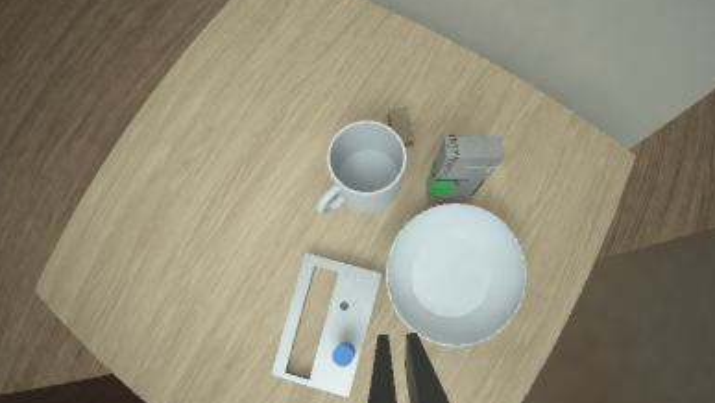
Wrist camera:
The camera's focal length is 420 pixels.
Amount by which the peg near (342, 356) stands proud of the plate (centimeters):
4.9
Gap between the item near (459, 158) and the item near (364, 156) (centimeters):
3.3
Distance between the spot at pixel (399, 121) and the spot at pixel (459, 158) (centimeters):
18.1
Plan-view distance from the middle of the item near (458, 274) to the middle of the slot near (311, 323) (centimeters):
18.9
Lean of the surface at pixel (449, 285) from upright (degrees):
90
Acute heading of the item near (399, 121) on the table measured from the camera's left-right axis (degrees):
80
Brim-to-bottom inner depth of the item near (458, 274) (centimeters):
4.5
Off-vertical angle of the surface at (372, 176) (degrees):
90
